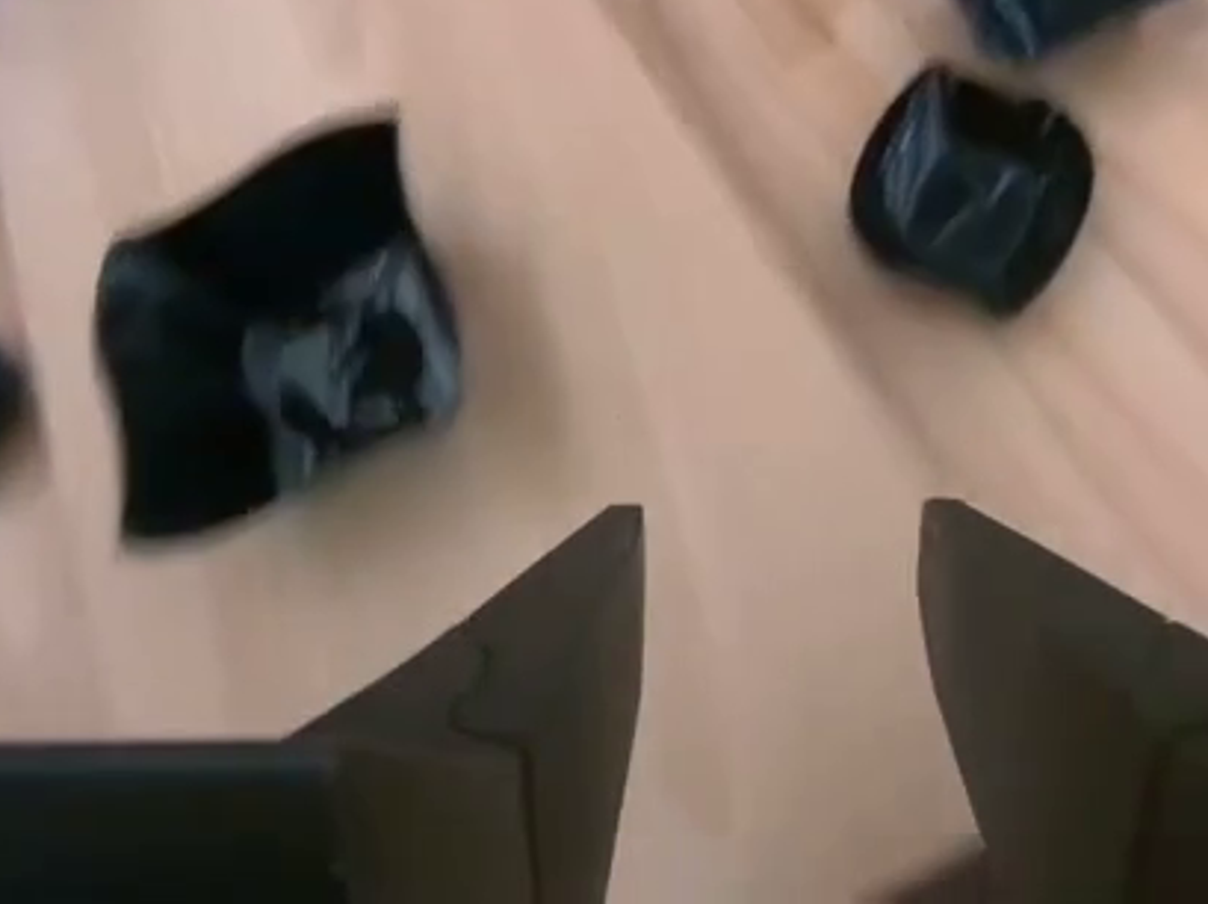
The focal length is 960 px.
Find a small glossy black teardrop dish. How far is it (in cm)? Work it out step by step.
Pixel: (973, 190)
Endpoints: (869, 142), (1076, 231)
Apparent size = √((1076 − 869)² + (231 − 142)²) = 225 px
True size ≈ 8.3 cm
Distance = focal length × true size / apparent size = 960 × 8.3 / 225 = 35.4 cm
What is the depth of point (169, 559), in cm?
23.6
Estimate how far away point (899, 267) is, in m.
0.35
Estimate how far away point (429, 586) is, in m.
0.22
